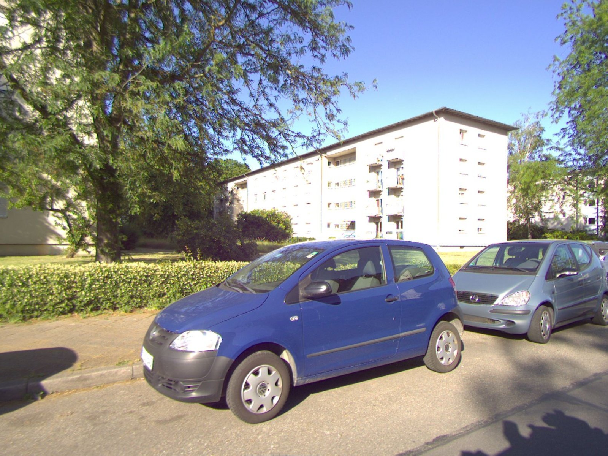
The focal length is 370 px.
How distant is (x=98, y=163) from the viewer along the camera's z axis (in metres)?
8.14

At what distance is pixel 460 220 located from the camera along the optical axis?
123 ft

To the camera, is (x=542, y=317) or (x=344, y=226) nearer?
(x=542, y=317)

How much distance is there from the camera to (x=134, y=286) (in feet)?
23.1

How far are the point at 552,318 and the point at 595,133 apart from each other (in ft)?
108

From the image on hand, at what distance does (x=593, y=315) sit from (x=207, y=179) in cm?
1065

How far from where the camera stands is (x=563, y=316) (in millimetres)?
6493

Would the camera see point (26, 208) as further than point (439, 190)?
No

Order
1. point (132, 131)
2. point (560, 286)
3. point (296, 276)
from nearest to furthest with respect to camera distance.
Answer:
1. point (296, 276)
2. point (560, 286)
3. point (132, 131)

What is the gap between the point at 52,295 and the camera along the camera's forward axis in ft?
20.5

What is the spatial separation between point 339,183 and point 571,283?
146ft

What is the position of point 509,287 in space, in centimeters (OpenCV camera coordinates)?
(322, 90, 606)

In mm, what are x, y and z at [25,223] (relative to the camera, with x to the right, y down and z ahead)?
(-13651, -225, 17663)

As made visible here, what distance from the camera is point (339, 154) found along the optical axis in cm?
5043

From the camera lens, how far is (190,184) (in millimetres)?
14313

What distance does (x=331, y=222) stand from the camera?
51.6 meters

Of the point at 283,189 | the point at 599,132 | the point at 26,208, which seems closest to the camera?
the point at 26,208

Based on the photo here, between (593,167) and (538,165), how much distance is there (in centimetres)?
418

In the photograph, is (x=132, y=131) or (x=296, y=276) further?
(x=132, y=131)

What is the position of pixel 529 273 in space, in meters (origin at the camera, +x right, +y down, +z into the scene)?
(3.59, 0.70, 6.16)

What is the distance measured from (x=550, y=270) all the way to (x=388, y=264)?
3.85 metres

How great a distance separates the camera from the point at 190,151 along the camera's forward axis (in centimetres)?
1338

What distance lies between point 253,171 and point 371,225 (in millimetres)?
31988
